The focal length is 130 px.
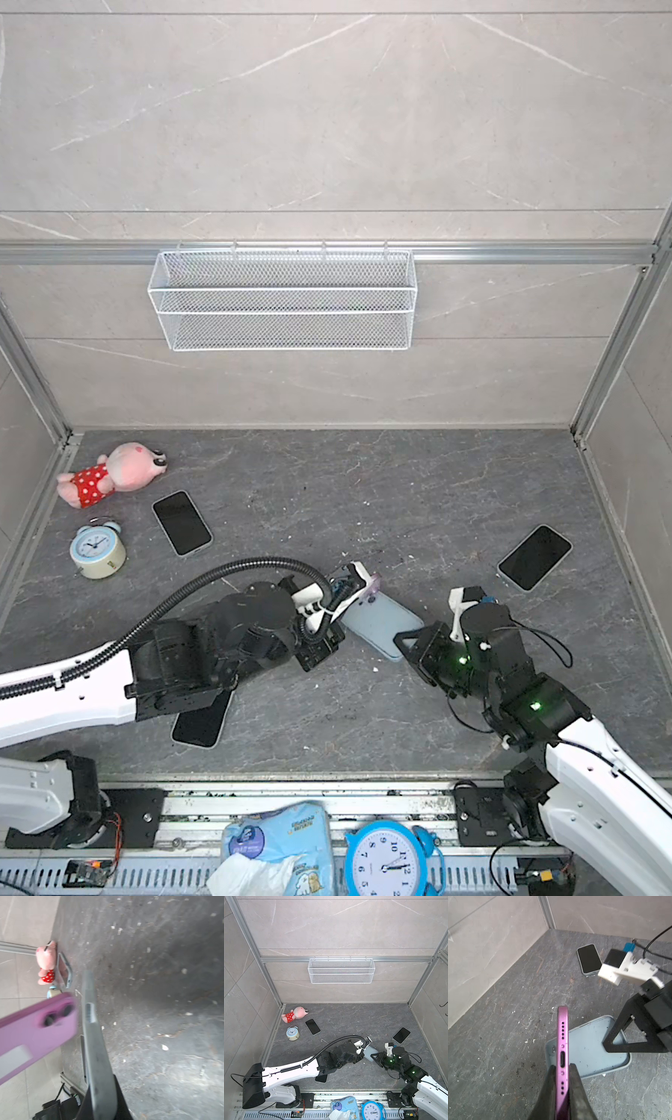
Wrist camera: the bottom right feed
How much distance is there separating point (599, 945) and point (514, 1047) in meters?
0.476

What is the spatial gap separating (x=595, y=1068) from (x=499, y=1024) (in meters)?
0.369

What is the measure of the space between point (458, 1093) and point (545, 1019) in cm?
30.3

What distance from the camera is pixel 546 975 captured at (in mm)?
506

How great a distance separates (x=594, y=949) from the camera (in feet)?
1.592

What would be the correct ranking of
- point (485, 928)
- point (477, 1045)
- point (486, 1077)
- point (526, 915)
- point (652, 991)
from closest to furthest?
point (652, 991), point (486, 1077), point (477, 1045), point (485, 928), point (526, 915)

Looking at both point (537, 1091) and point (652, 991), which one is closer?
point (652, 991)

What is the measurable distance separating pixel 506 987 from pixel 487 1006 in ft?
0.338

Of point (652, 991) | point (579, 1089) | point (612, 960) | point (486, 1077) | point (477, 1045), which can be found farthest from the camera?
point (477, 1045)

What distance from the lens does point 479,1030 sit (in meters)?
0.459

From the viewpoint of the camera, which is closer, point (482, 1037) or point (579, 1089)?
point (579, 1089)

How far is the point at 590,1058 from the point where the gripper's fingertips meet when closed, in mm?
118

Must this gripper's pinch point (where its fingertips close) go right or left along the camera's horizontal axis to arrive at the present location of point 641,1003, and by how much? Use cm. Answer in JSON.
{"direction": "right", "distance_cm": 9.7}

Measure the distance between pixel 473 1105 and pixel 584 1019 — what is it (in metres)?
0.354

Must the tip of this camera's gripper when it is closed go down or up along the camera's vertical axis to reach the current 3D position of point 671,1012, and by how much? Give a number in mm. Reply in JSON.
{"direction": "up", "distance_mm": 42}

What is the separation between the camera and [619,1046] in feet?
0.573

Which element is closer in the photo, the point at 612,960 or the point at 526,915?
the point at 612,960

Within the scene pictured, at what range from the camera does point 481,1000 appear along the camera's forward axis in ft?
1.781

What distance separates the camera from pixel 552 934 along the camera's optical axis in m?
0.657

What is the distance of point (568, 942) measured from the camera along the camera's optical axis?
22.72 inches

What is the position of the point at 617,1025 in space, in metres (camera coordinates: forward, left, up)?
(0.175, -0.082, -0.022)

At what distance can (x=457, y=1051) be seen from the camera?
0.441 meters

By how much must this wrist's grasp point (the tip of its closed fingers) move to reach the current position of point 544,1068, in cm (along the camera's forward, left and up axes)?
(23.1, 4.1, -9.6)

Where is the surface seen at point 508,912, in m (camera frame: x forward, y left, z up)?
(0.544, 0.226, 0.397)

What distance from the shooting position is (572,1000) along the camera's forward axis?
405mm

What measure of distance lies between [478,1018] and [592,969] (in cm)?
46.4

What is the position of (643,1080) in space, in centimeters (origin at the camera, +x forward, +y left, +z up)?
(25.7, -17.0, -13.7)
